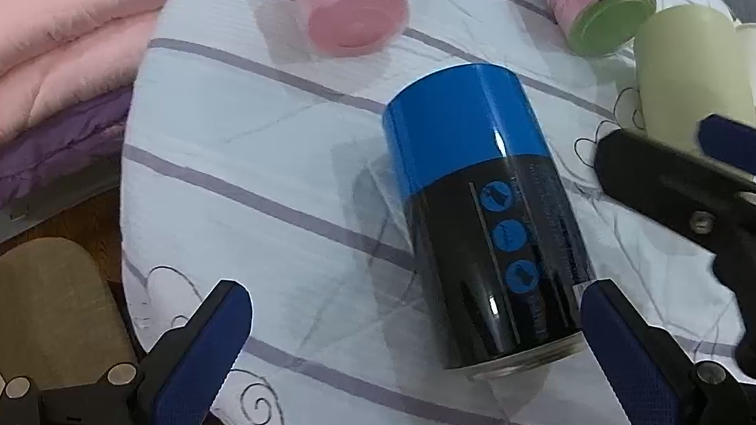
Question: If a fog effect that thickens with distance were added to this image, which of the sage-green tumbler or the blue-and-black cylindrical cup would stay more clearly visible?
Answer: the blue-and-black cylindrical cup

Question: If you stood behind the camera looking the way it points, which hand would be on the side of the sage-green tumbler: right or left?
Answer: right

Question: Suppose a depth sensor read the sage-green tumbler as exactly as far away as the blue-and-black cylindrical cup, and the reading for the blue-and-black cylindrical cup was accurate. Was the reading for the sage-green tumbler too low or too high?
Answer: too low

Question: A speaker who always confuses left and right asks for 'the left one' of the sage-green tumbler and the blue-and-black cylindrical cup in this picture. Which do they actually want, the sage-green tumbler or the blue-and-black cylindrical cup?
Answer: the sage-green tumbler

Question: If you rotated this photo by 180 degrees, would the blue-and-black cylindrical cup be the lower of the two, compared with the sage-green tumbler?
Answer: no

